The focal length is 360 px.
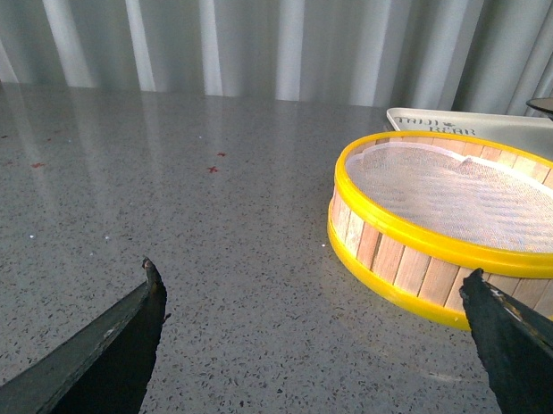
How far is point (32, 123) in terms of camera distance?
0.565 meters

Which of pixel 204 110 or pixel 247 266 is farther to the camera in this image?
pixel 204 110

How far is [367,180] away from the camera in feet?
1.161

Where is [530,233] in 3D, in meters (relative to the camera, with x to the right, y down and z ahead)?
(0.214, 0.022, 0.297)

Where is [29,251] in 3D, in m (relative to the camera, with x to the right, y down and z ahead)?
(-0.206, 0.037, 0.295)

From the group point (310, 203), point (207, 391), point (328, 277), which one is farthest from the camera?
point (310, 203)

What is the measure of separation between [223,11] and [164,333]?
0.599 meters

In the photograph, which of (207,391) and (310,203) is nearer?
(207,391)

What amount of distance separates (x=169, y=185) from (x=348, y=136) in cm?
30.9

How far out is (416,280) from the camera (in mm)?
241

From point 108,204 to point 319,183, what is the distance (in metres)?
0.230

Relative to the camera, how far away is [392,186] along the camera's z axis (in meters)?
0.353

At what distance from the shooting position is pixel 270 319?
241 mm

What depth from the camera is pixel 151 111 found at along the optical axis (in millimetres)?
647

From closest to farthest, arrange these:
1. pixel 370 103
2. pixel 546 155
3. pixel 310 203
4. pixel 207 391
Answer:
pixel 207 391
pixel 310 203
pixel 546 155
pixel 370 103

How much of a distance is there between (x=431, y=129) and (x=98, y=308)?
591mm

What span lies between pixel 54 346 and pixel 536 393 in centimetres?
24.4

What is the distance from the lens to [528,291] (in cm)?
21.9

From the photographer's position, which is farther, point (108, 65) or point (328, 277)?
point (108, 65)

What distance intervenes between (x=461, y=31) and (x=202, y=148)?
19.54 inches

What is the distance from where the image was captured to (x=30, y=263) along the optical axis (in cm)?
28.1

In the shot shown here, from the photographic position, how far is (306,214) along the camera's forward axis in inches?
14.13

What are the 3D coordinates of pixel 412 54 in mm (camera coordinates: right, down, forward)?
(259, -290, 678)
